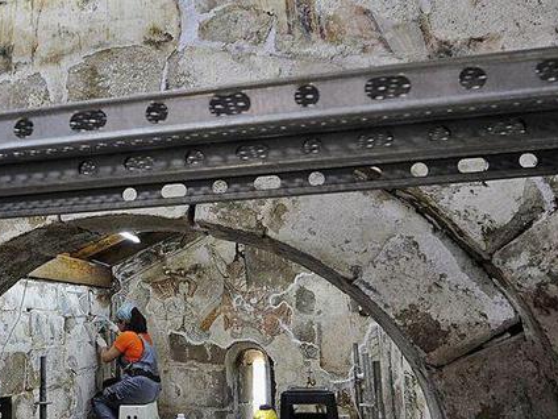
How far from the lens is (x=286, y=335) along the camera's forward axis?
6841 millimetres

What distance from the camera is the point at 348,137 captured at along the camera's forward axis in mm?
1095

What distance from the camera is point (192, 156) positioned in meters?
1.10

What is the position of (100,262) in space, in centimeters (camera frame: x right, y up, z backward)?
(-184, -56, -655)

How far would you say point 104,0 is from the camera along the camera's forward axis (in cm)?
197

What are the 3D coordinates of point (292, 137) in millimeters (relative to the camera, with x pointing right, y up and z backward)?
(20, 121, -1112)

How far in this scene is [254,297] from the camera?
6.98 metres

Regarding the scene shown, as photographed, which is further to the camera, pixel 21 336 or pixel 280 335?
pixel 280 335

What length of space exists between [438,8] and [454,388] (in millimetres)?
983

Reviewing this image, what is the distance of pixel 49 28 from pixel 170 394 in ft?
18.6

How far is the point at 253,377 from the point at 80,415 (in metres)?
2.12

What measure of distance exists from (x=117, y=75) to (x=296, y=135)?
0.99 metres

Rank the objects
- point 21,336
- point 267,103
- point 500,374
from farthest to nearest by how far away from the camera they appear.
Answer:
point 21,336 → point 500,374 → point 267,103

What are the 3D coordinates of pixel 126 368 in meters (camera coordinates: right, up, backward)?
(-1.43, -1.49, -6.04)

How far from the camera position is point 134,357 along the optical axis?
19.8 ft

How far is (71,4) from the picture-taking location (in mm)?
1982

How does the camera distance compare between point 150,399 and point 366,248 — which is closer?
point 366,248

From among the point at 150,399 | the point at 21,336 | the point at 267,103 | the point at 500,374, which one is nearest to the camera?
the point at 267,103

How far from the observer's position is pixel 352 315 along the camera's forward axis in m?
6.73

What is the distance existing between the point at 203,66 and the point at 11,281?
39.9 inches

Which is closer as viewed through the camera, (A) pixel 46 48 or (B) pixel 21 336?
(A) pixel 46 48

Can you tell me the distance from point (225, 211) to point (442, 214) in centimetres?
55

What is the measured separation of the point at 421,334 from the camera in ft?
5.64
